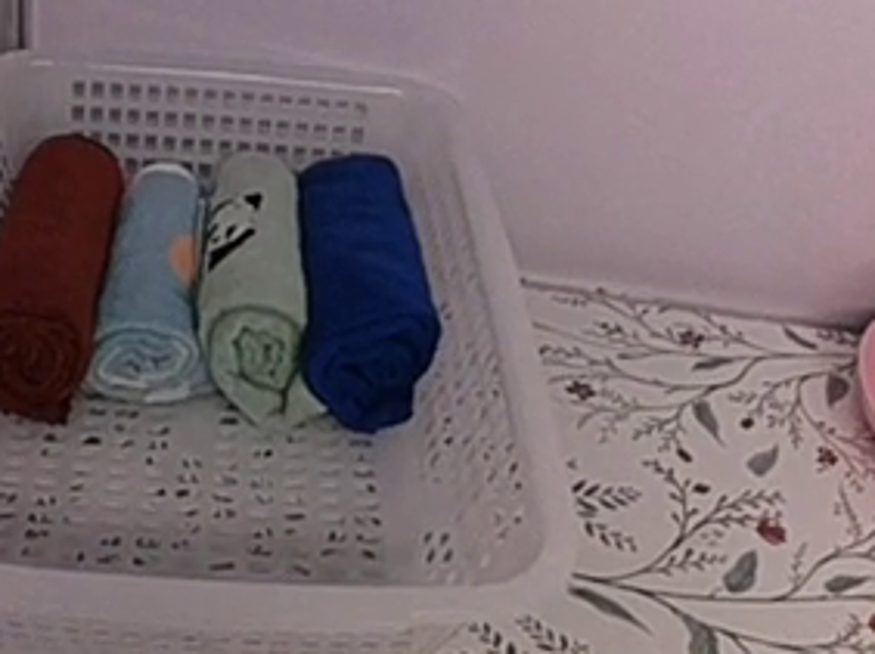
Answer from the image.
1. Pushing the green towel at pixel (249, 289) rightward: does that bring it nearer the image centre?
yes
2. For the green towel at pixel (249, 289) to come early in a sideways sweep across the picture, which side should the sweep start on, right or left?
left
